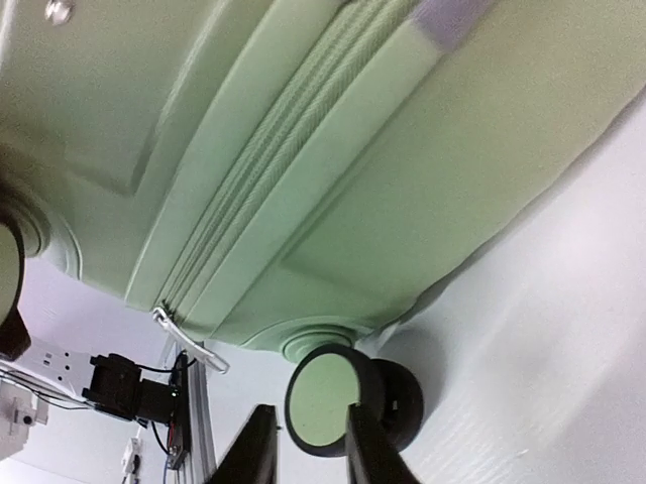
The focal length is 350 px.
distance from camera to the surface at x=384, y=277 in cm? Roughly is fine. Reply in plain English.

The distance from the camera to the surface at x=384, y=277 comes out to 15 cm.

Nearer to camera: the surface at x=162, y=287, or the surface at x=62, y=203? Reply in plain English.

In the comparison between the surface at x=162, y=287 and the surface at x=62, y=203, the closer to the camera is the surface at x=62, y=203.

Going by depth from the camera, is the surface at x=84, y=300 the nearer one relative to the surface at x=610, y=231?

no

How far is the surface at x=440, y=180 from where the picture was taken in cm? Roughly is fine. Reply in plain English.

The surface at x=440, y=180 sits 11 cm from the camera.

